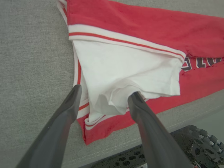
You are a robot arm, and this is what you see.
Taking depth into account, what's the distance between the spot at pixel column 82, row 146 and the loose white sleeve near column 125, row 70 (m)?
Best guess: 0.113 meters.
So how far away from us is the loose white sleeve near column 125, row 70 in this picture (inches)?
It's about 5.9 inches away.
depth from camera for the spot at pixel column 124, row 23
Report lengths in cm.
Roughly 15.9 centimeters.
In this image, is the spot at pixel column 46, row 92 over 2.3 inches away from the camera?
yes
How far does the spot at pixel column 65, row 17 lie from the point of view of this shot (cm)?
14.0 centimeters.
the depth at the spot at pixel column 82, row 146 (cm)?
The depth is 14.3 centimeters.
